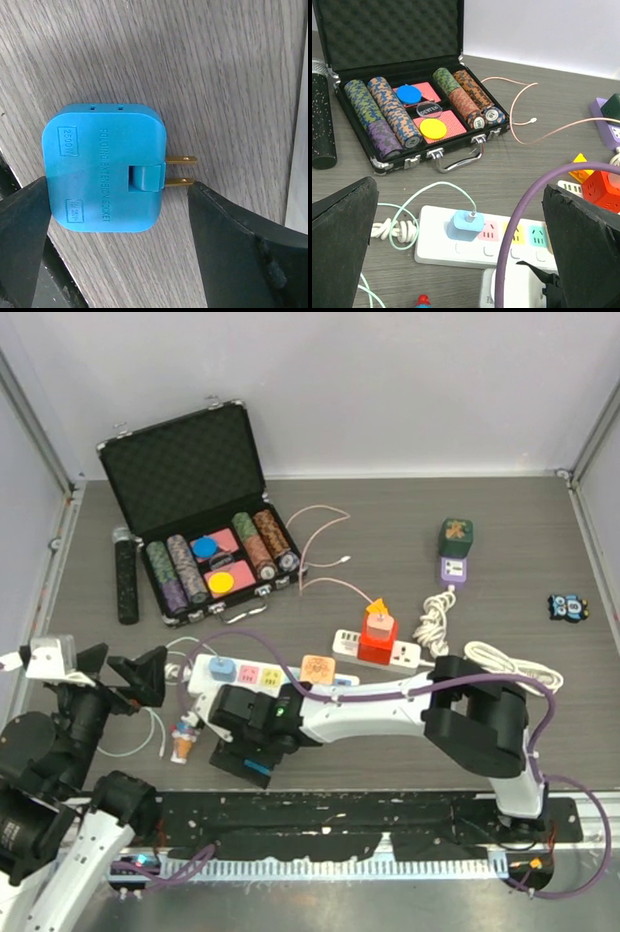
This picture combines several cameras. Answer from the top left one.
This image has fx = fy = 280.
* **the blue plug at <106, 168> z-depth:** 12.0 centimetres
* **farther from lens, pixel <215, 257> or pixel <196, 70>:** Pixel <196, 70>
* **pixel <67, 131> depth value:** 11.2 centimetres
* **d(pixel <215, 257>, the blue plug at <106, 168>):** 5.6 centimetres
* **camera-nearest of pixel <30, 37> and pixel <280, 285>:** Pixel <280, 285>
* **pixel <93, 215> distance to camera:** 12.8 centimetres
